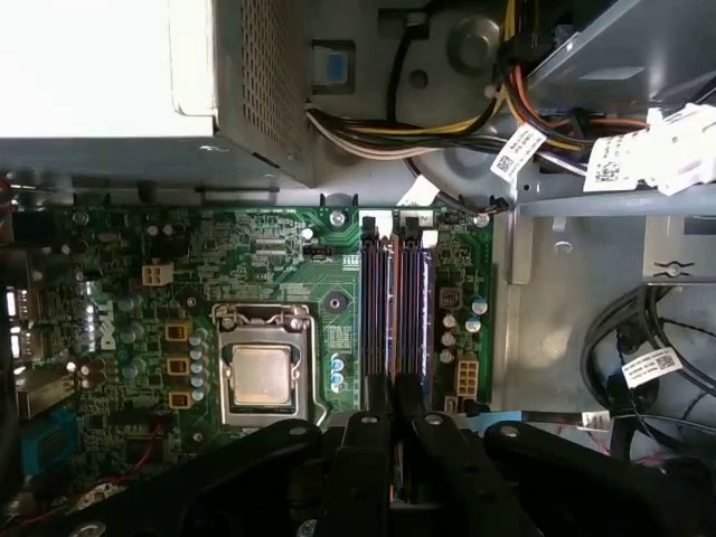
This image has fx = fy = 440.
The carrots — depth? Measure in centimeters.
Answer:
not in frame
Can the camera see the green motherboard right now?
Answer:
yep
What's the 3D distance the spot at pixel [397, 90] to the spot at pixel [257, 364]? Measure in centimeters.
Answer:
15.8
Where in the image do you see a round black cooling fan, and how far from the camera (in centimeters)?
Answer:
can't see any round black cooling fan
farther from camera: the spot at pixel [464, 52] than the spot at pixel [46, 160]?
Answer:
yep
